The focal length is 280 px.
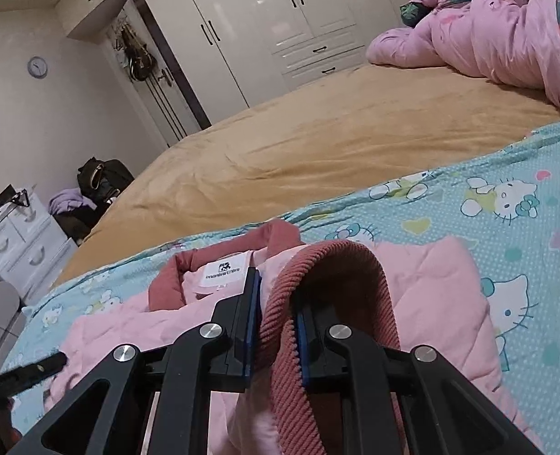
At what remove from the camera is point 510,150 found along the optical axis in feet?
1.07

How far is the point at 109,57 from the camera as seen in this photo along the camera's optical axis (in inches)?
95.30

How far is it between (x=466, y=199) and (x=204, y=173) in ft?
2.40

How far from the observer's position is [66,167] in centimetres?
181.7

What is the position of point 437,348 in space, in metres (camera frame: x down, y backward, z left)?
(0.086, -0.160, -0.109)

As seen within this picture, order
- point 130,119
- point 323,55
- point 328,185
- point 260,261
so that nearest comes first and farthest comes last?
point 260,261 < point 328,185 < point 323,55 < point 130,119

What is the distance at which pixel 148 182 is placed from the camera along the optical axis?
43.39 inches

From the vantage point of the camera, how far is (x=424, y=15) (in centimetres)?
83.3

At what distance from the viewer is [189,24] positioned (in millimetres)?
1886

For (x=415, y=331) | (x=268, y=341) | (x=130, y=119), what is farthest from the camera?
(x=130, y=119)

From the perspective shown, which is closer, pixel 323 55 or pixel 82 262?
pixel 82 262

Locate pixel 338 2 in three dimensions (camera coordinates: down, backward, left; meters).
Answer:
(-1.874, -1.760, -0.510)

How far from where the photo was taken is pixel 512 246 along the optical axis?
9.00 inches

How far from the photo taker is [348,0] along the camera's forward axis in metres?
1.74

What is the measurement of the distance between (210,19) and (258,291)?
2.59m

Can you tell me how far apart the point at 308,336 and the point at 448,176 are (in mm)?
382

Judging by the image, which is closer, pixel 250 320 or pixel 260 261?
pixel 250 320

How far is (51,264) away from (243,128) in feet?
4.42

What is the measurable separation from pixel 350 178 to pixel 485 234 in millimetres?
261

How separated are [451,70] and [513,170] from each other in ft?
2.39

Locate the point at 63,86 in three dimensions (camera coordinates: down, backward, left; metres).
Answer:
(-1.299, -1.807, 2.062)

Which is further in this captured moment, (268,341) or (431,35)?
(431,35)

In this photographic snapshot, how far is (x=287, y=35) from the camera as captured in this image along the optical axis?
1970mm
